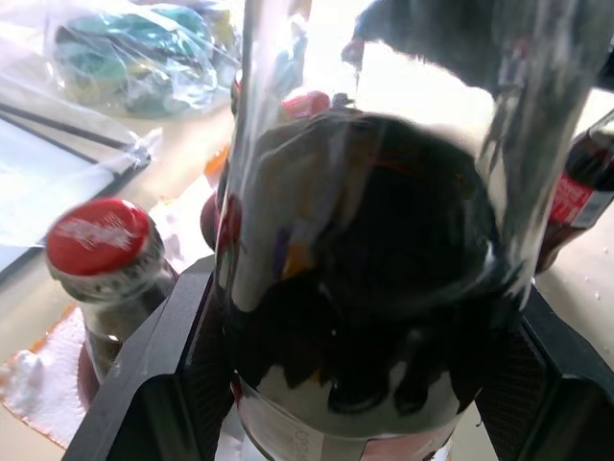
how far pixel column 54, row 129 from pixel column 521, row 429
A: 0.257 m
B: 0.426 m
C: 0.155 m
D: 0.705 m
Answer: B
From this vantage point, how far off is pixel column 76, row 115?
A: 0.368 m
B: 1.636 m
C: 0.776 m
D: 0.175 m
Answer: A
Depth of pixel column 523, row 388 from the viewer?
A: 0.064 m
B: 0.136 m
Answer: A
If you measured from the camera, how much farther would pixel column 127, row 65 be than pixel column 521, row 429?
A: 0.299 m
B: 0.155 m
Answer: A
ok so pixel column 54, row 129 and pixel column 342, row 419, which one is further away from the camera in this shot
A: pixel column 342, row 419
B: pixel column 54, row 129
Answer: B
